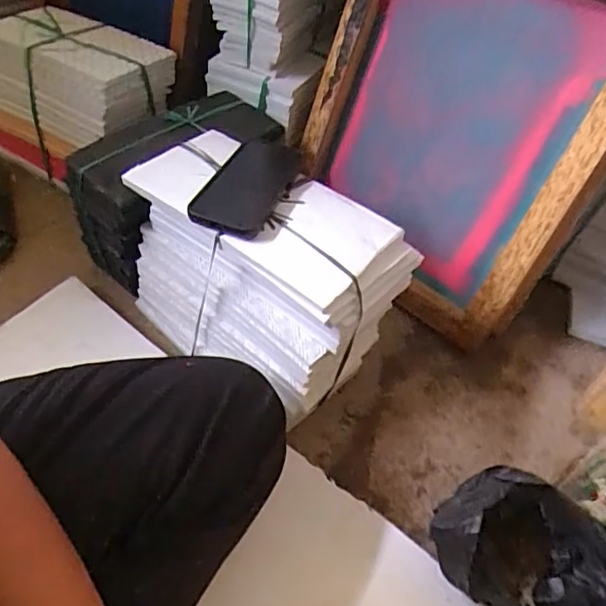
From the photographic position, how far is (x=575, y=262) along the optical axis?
80.8 cm

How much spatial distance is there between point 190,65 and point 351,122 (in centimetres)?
27.2

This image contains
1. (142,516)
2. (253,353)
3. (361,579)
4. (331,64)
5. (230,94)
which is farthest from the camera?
(230,94)

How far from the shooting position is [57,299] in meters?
0.717

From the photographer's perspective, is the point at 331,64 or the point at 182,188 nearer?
the point at 182,188

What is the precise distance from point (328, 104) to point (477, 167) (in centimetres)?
22.0

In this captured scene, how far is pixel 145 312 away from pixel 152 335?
0.106 feet

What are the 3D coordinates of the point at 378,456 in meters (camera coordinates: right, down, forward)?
(0.086, 0.177, 0.666)

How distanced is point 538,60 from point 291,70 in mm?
323

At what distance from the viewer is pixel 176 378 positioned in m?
0.490

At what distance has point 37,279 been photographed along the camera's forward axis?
2.492ft

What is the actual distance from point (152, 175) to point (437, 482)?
47.3cm

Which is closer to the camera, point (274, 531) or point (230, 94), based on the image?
point (274, 531)

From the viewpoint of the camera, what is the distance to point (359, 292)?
537 mm

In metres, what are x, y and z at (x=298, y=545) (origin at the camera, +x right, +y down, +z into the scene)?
(-0.007, 0.235, 0.557)

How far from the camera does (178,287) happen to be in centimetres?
67.0

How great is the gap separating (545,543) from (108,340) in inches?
20.96

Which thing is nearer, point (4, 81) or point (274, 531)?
point (274, 531)

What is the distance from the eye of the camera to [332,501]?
58.6 cm

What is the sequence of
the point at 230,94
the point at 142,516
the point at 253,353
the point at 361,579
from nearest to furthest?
the point at 142,516, the point at 361,579, the point at 253,353, the point at 230,94

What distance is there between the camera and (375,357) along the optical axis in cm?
74.2

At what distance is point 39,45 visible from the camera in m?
0.749

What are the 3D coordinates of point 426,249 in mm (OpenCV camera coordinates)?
(167, -74, 764)
